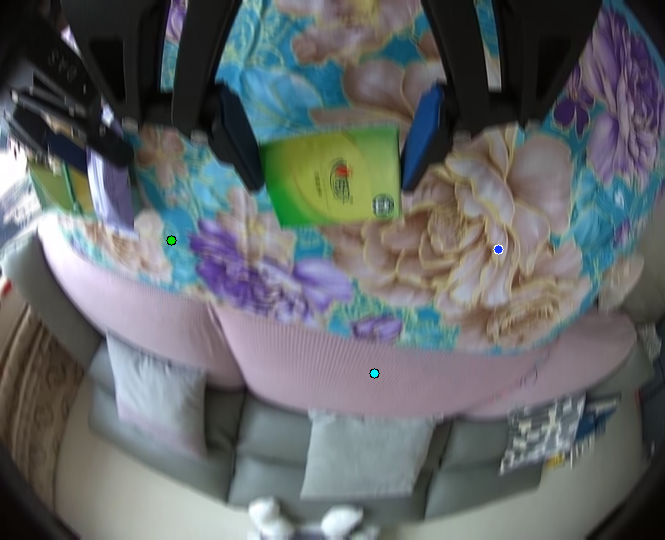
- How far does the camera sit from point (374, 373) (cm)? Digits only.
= 43.1
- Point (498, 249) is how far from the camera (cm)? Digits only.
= 21.9
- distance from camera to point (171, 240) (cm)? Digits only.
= 27.6
